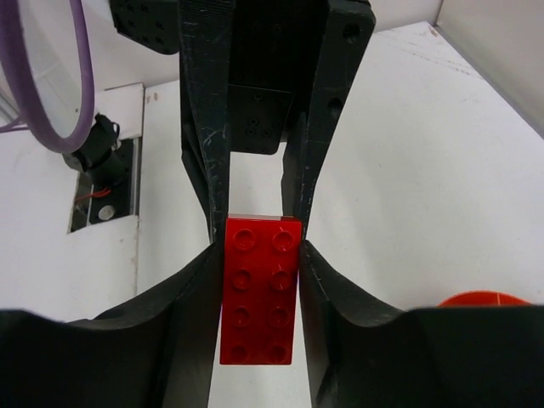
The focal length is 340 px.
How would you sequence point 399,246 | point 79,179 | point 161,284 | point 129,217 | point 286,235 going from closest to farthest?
point 161,284, point 286,235, point 399,246, point 129,217, point 79,179

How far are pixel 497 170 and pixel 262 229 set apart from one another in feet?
1.760

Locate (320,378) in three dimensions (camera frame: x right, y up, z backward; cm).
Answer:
(1.1, -4.1, -7.8)

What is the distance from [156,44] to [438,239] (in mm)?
431

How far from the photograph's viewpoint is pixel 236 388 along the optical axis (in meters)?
0.408

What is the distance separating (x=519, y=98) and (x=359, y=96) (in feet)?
0.959

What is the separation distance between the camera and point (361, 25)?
0.480ft

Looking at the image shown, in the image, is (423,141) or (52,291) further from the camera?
(423,141)

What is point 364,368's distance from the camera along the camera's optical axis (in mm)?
51

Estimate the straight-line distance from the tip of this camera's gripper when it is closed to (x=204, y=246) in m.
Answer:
0.395

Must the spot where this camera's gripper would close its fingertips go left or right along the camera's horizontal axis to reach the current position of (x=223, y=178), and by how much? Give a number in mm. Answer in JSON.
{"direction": "left", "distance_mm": 18}

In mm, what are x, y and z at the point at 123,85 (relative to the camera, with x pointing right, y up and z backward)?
(-361, 291, -803)

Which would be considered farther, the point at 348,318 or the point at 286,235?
the point at 286,235

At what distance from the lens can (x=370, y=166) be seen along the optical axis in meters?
0.571

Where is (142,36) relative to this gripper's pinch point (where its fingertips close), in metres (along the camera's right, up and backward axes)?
(-0.094, 0.147, -0.103)

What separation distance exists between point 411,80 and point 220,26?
25.44 inches

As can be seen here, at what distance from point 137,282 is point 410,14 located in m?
0.828

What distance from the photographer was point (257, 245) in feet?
0.460

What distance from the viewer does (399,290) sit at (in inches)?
17.59

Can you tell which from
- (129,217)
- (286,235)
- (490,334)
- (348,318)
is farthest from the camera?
(129,217)

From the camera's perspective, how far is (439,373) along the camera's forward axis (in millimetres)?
30

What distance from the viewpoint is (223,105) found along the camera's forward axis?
0.501 ft

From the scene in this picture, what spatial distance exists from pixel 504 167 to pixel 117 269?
0.637 m

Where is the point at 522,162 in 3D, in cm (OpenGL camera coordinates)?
(39.9, 7.0, -53.3)

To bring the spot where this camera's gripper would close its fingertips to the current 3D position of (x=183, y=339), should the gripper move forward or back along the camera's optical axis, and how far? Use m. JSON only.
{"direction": "back", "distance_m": 0.071}

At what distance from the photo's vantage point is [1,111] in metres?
0.680

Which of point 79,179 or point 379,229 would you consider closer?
point 379,229
